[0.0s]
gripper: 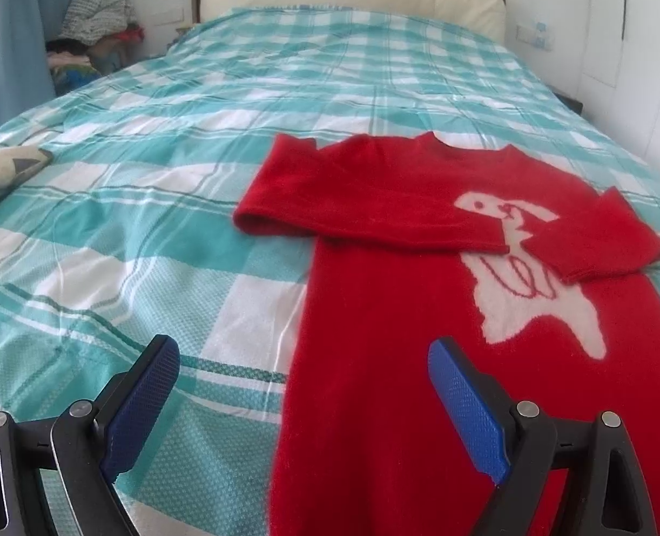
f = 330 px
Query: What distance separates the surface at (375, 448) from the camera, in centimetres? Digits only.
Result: 13.6
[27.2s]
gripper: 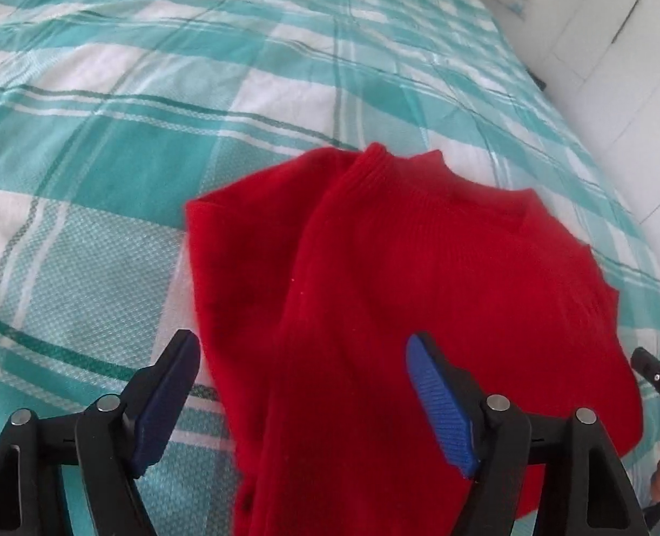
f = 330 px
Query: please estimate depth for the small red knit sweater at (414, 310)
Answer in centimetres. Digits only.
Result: 17.1
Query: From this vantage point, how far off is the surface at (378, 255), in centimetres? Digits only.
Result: 18.4
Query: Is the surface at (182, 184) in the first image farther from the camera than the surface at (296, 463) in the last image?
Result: Yes
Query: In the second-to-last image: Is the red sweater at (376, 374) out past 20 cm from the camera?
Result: No
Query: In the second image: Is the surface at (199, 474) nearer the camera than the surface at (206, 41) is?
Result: Yes
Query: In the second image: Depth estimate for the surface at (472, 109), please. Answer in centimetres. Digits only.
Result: 36.9
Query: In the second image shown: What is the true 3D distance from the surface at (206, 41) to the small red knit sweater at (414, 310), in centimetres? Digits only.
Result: 29.1
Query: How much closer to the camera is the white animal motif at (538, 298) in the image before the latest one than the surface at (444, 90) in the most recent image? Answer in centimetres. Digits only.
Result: 15.3
